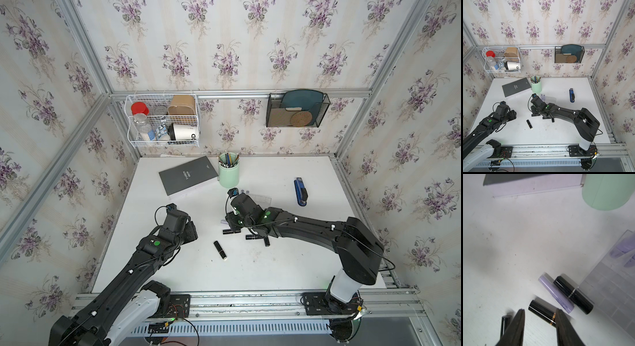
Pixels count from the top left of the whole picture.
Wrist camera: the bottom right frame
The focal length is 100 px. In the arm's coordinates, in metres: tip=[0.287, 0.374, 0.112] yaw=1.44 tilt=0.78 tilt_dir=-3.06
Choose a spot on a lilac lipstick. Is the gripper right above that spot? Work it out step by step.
Lilac lipstick: at (556, 296)
Spot straight below the gripper: (549, 302)
Error right in the image ≈ 0.014 m
Error up in the image ≈ 0.013 m
Image right, in the arm's axes = (cos(yaw), sin(yaw)) = (cos(1.44), sin(1.44)) = (0.130, 0.991)
Image up, in the arm's axes = (-sin(yaw), cos(yaw)) = (-0.991, 0.130)
Move = error right × image right + error up × image up = 0.014 × (0.130, 0.991) + 0.013 × (-0.991, 0.130) = (-0.011, 0.016) m
New position = tip + move = (0.287, 0.374) + (-0.011, 0.016) = (0.276, 0.390) m
Length of the move = √((-0.011)² + 0.016²) = 0.019 m
Lined up (within 0.02 m)? 0.019 < 0.02, so yes
